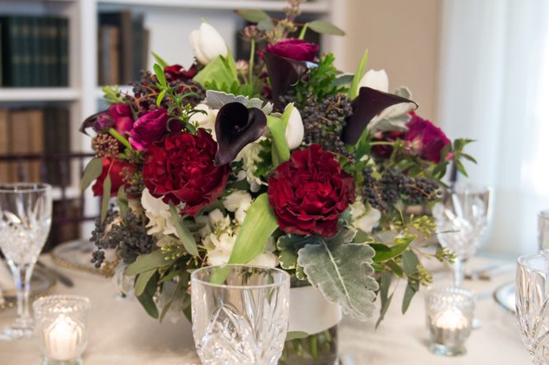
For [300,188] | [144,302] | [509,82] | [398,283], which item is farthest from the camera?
[509,82]

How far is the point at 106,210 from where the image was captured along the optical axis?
3.29 feet

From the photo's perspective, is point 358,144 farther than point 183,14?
No

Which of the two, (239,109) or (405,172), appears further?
(405,172)

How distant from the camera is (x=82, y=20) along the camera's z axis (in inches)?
109

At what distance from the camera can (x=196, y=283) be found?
65 centimetres

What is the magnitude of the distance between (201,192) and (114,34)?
2.19 meters

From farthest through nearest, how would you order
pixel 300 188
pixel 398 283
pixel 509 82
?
pixel 509 82, pixel 398 283, pixel 300 188

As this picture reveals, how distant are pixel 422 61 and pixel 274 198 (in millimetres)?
2522

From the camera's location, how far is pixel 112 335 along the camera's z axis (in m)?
1.13

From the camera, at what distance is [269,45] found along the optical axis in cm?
97

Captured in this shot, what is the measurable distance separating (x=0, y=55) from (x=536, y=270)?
240cm

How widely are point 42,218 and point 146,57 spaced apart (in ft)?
6.50

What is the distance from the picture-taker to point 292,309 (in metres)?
0.91

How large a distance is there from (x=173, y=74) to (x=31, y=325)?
0.44m

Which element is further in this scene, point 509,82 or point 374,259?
point 509,82

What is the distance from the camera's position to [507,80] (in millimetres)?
2842

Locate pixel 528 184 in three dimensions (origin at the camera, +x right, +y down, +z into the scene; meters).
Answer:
(0.93, 0.01, 2.85)

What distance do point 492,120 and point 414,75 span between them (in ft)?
1.57

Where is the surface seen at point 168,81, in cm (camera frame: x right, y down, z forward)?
(-14, -14, 105)

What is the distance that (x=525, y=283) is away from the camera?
77cm

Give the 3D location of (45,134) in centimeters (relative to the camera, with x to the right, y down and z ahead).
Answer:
(-85, -18, 284)

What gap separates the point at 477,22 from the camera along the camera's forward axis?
2.94 metres
